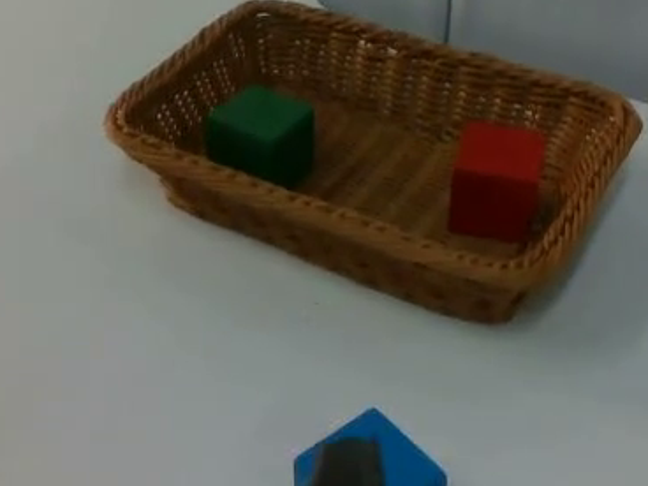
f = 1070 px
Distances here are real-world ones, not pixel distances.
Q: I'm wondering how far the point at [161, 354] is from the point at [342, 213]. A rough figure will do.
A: 13 cm
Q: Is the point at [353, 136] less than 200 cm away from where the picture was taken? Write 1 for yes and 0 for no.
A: 1
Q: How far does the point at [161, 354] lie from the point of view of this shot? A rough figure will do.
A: 59 cm
